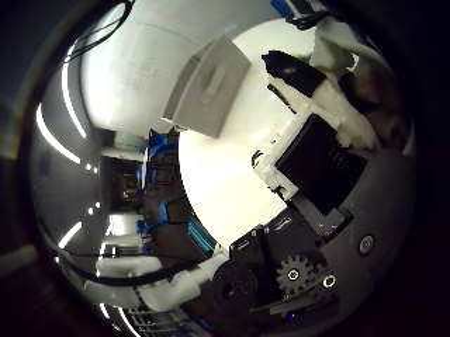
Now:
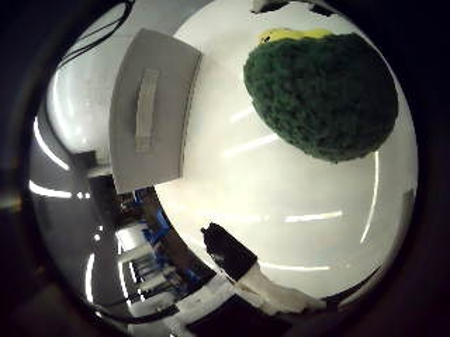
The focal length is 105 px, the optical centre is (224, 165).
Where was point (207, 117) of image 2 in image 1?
[251, 95]
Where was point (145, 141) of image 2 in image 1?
[209, 97]
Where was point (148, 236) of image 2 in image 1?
[141, 228]
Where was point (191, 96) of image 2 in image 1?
[240, 85]
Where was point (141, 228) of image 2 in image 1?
[136, 219]
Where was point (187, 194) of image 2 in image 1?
[220, 150]
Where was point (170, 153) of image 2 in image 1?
[218, 114]
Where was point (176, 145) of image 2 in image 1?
[224, 111]
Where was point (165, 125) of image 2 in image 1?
[222, 95]
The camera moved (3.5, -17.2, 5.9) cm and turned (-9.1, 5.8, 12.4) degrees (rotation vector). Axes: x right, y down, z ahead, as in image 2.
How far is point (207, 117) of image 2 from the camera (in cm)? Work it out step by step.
Same point in image 1: (251, 95)
Lens distortion: too large to triangulate
Depth ≈ 18.3 cm
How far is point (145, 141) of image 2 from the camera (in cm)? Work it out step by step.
Same point in image 1: (209, 97)
Lens distortion: too large to triangulate
Depth ≈ 16.7 cm
